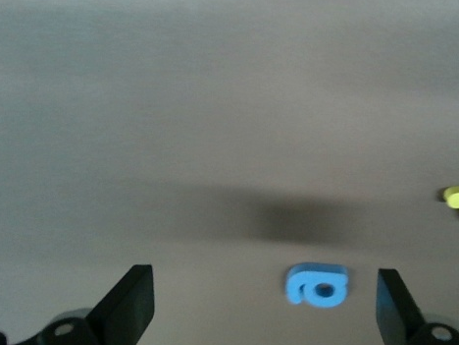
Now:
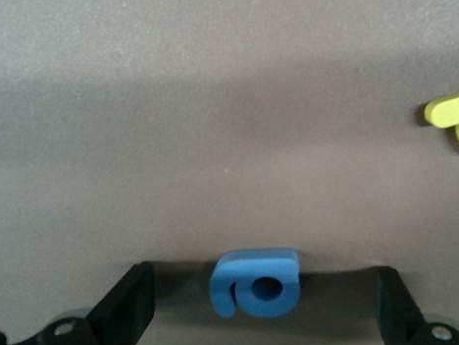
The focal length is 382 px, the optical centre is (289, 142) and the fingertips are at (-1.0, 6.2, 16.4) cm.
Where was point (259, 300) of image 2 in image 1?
[319, 296]
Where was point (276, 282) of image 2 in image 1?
[331, 286]
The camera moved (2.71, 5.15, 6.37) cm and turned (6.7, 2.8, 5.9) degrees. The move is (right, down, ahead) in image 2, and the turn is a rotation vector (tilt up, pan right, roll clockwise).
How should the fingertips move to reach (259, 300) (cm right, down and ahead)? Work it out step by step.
Match in image 1: (319, 296)
Lens distortion: small
Without the rotation = (319, 296) rotated by (-6.7, -2.8, -5.9) degrees = (320, 347)
Disparity in x = 320 - 259 = 61 px
Pixels from centre = 320 - 289 = 31 px
Depth = (focal length × move right - pixels from centre × move ahead) / disparity = (382 × 2.71 - 31 × 6.37) / 61 = (1035.22 - 197.47) / 61 = 837.75 / 61 = 13.7 cm
Right of the camera = (x - centre x) × depth / focal length = (259 - 289) × 13.7 / 382 = -1.1 cm
Down from the camera = (y - centre y) × depth / focal length = (300 - 142) × 13.7 / 382 = 5.7 cm
From the fingertips = (right, down, depth) - fingertips = (-1.1, 5.7, 13.7) - (-1.0, 6.2, 16.4) = (-0.1, -0.5, -2.7) cm
Between the fingers? maybe
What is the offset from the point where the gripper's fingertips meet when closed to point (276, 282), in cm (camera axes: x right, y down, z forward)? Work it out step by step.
Match in image 1: (331, 286)
Lens distortion: small
Without the rotation = (331, 286) rotated by (-6.7, -2.8, -5.9) degrees = (332, 334)
Disparity in x = 332 - 276 = 56 px
Pixels from centre = 332 - 289 = 43 px
Depth = (focal length × move right - pixels from centre × move ahead) / disparity = (382 × 2.71 - 43 × 6.37) / 56 = (1035.22 - 273.91) / 56 = 761.31 / 56 = 13.6 cm
Right of the camera = (x - centre x) × depth / focal length = (276 - 289) × 13.6 / 382 = -0.5 cm
Down from the camera = (y - centre y) × depth / focal length = (282 - 142) × 13.6 / 382 = 5.0 cm
From the fingertips = (right, down, depth) - fingertips = (-0.5, 5.0, 13.6) - (-1.0, 6.2, 16.4) = (0.5, -1.2, -2.8) cm
Between the fingers? maybe
